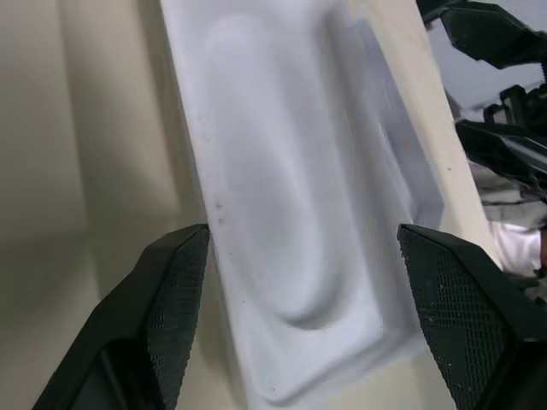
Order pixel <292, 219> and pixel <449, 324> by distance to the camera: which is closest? Pixel <449, 324>
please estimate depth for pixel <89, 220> Roughly 10.4 cm
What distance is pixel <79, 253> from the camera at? Roughly 9.9 cm
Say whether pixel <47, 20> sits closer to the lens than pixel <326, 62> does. Yes
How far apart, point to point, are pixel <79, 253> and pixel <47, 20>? Roughly 8.2 cm
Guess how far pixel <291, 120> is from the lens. Roughly 17.6 cm
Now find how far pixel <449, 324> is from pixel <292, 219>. Roughly 8.7 cm
